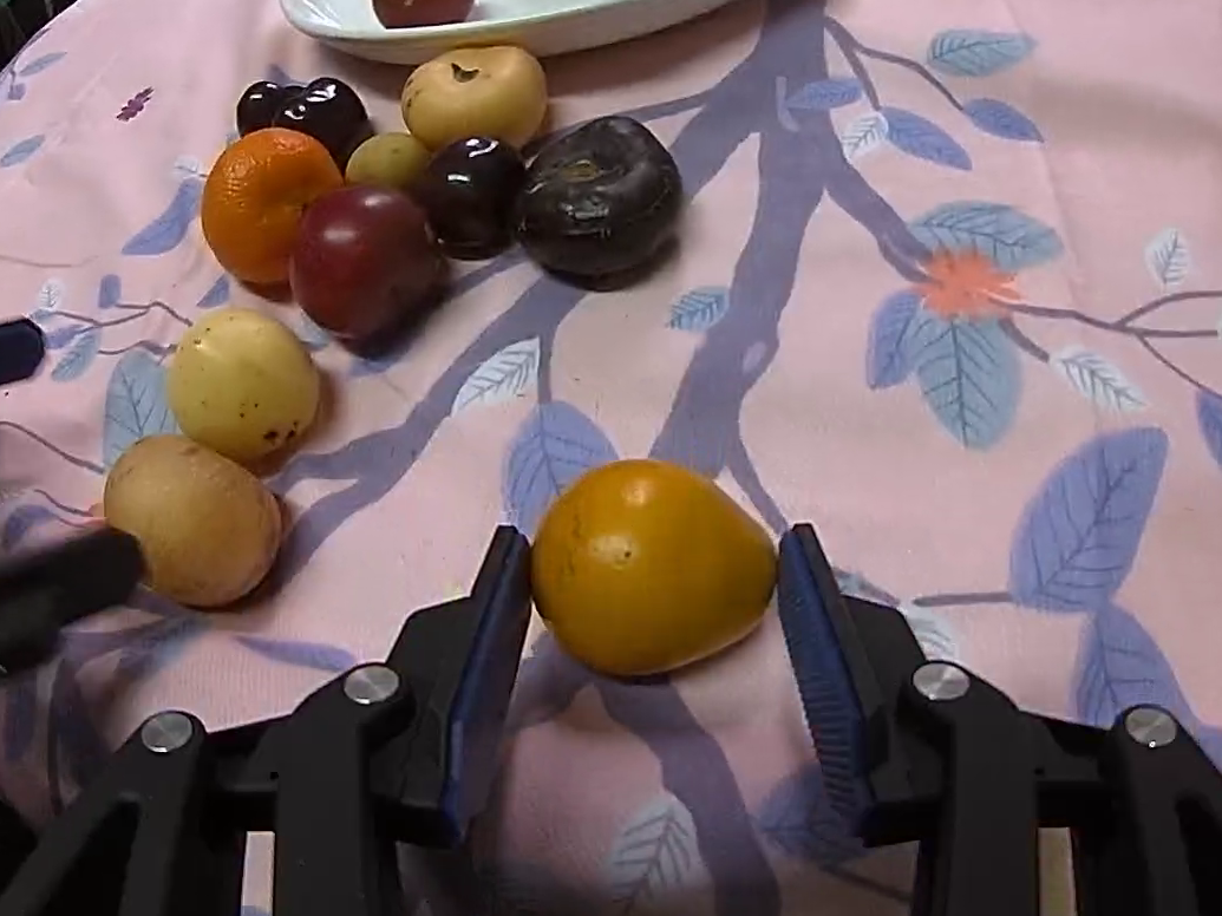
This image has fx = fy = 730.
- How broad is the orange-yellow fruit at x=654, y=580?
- 3.8 centimetres.
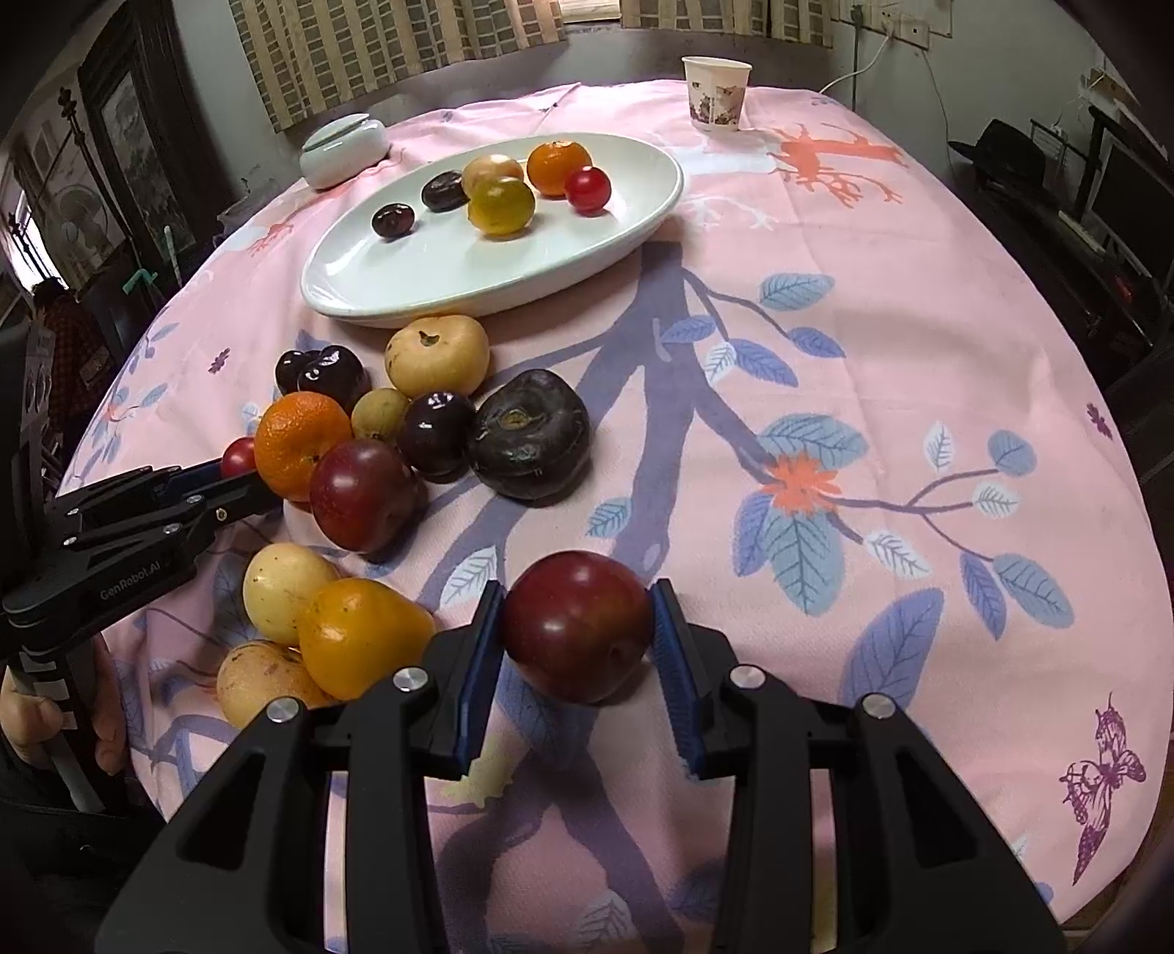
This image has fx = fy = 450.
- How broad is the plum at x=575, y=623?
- 3.8 centimetres.
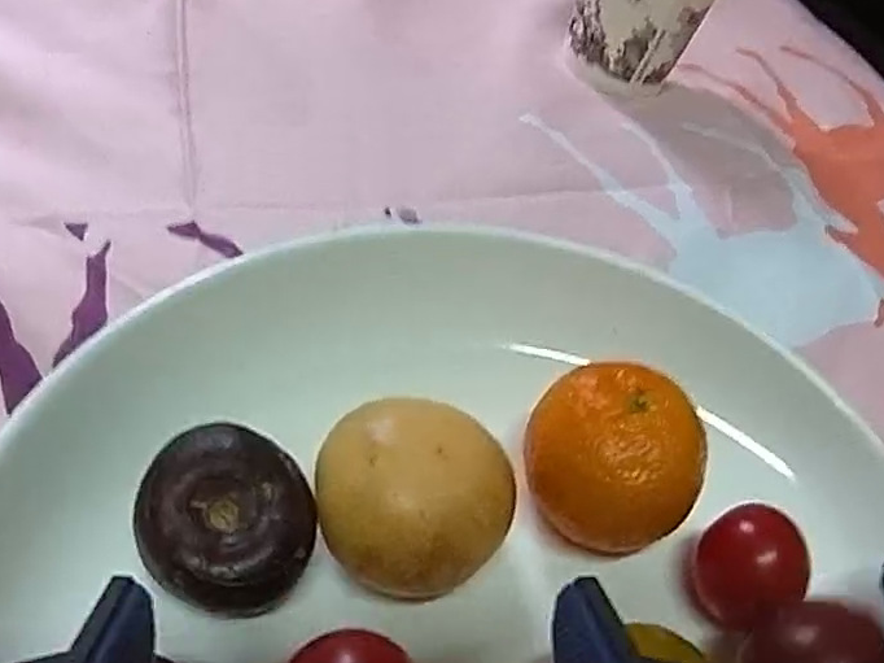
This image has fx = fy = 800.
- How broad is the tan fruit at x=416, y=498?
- 4.6 centimetres.
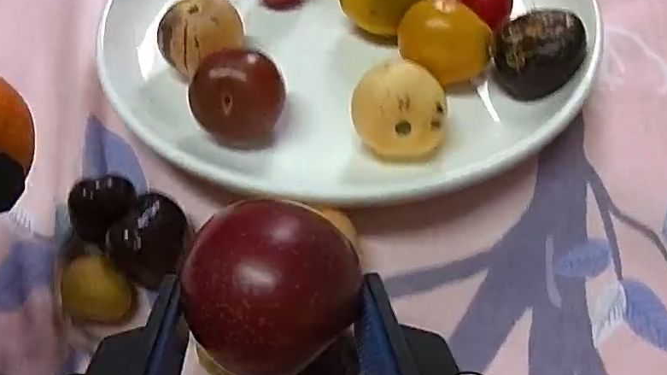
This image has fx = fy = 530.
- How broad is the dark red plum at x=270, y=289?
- 3.8 centimetres.
